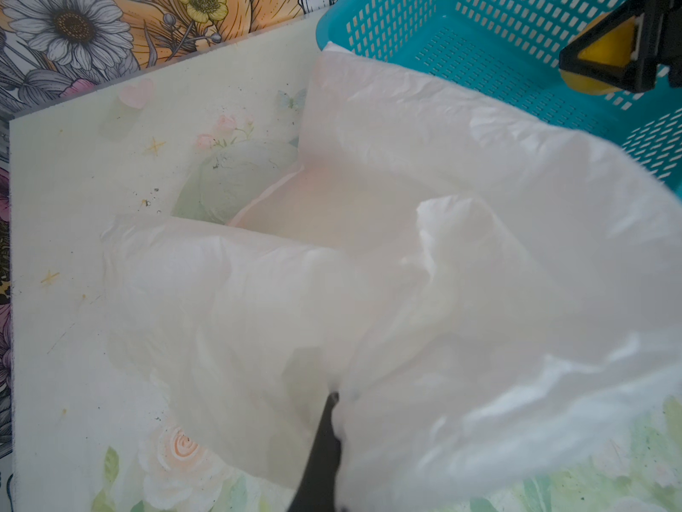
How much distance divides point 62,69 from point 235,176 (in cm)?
31.7

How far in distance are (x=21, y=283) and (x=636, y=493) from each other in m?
0.699

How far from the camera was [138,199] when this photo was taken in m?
0.377

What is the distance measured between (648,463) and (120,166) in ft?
2.202

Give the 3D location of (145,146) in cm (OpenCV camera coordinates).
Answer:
(-27.0, -14.1, 39.5)

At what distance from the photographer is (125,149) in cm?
39.6

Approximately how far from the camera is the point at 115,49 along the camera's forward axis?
0.416 m

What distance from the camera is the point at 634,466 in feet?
0.901

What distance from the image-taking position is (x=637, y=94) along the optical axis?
1.048 ft

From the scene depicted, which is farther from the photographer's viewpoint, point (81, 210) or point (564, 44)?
point (81, 210)

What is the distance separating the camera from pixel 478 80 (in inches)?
14.73

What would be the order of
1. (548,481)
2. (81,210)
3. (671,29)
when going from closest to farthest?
(671,29), (548,481), (81,210)

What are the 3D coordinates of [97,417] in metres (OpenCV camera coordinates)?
(-0.263, 0.163, 0.319)

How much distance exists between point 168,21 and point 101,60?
11.8 cm

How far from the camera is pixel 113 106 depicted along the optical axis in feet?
1.358

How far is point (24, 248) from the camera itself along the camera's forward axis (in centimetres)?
37.3

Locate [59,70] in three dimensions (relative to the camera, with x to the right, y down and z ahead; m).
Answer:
(-0.412, -0.254, 0.417)

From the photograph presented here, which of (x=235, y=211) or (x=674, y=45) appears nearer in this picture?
(x=674, y=45)

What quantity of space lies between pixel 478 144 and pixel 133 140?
46.7 cm

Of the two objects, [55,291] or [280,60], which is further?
[280,60]

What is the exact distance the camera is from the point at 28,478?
310 millimetres

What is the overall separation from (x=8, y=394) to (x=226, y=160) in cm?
39.1

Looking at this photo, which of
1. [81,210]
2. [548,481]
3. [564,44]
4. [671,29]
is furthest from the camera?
[81,210]
